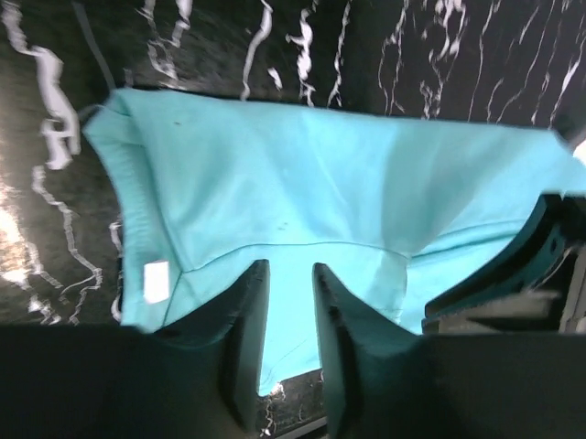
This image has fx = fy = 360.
Q: does the camera sit more than 50 cm from the white tag @ <157, 281>
A: No.
Q: does the camera sit more than 20 cm from point <436, 196>
A: Yes.
Q: Compute the depth of point <250, 363> in camera coordinates. Give it in centimeters. Tell me briefly.
A: By my estimate, point <250, 363> is 9.3 cm from the camera.
Q: what is distance of point <504, 274> to the camera
Give it in centimeters. Tell me briefly.
A: The z-distance from the camera to point <504, 274> is 22.1 cm.
Q: At what distance from the camera does point <372, 322> appear, in centimeters? Tell me briefly.
A: Looking through the camera, point <372, 322> is about 8.3 cm away.
Q: Where along the depth axis is point <48, 318>, counting from the camera, in centimeters? Tell me briefly.
A: The z-distance from the camera to point <48, 318> is 19.5 cm.
Q: From where this photo was taken, how far away is point <489, 220>, in centimeters? Tell me briefly.
A: By my estimate, point <489, 220> is 36.2 cm from the camera.
Q: I need to know: is point <508, 338> over 7 cm from the camera?
A: No.
